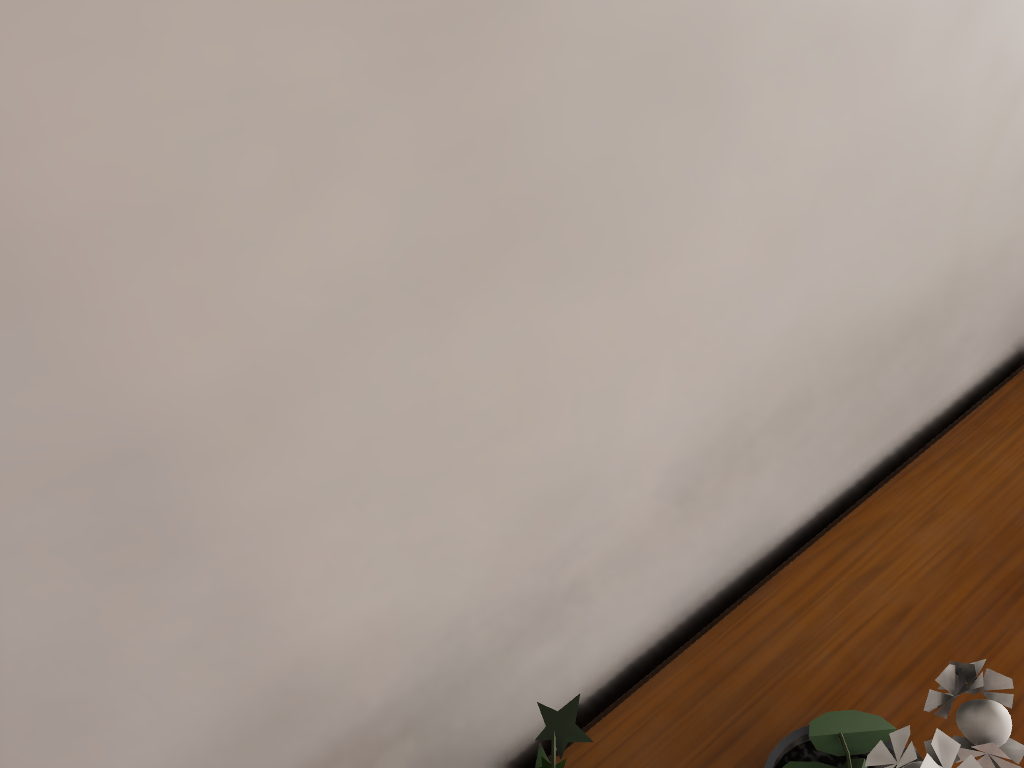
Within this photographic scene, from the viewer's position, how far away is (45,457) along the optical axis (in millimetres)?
269

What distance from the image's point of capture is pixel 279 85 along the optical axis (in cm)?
24.9

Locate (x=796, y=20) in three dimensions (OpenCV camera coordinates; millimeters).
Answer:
(160, -204, 390)

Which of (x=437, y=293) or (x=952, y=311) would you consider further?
(x=952, y=311)

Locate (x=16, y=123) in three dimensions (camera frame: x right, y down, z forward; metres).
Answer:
(-0.150, -0.079, 0.211)

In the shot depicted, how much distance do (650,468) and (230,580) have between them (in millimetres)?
331

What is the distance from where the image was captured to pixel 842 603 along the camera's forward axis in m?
0.788

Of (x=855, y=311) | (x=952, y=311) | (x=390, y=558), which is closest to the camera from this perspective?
(x=390, y=558)

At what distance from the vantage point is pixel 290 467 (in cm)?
34.3

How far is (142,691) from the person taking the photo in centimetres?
36.2

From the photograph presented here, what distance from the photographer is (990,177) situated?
661 mm

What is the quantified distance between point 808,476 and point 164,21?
30.12 inches

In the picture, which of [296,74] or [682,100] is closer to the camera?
[296,74]

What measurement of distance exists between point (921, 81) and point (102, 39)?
522 millimetres

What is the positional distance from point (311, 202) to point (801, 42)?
304 mm

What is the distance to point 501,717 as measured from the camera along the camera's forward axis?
0.643 m

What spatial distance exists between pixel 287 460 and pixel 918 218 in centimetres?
57.5

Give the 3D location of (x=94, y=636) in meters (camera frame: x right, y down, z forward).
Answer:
(-0.196, 0.119, 0.326)

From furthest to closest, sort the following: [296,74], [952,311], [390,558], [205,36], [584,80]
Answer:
[952,311]
[390,558]
[584,80]
[296,74]
[205,36]

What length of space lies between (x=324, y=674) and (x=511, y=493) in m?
0.167

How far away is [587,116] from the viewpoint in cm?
33.8

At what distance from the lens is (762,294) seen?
524 millimetres

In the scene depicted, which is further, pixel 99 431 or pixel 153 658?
pixel 153 658
